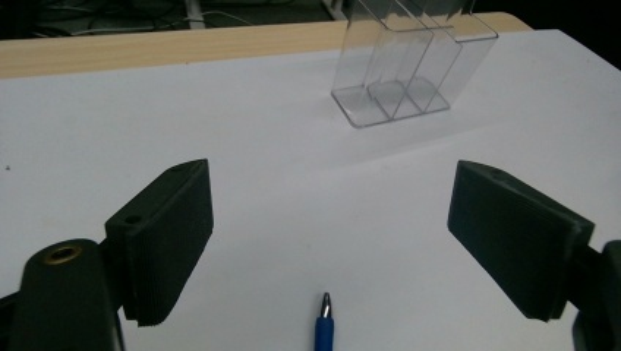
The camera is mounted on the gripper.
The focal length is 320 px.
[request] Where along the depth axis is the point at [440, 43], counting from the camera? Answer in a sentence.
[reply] It's about 25.4 centimetres away.
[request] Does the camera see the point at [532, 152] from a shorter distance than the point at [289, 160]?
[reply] Nope.
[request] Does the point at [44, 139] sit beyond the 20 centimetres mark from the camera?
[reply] Yep.
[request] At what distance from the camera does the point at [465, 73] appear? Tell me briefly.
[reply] 30.2 centimetres from the camera.
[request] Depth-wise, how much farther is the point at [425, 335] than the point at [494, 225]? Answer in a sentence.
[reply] It's 11.8 centimetres deeper.
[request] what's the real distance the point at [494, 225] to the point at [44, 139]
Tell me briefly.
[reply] 30.6 centimetres or so.
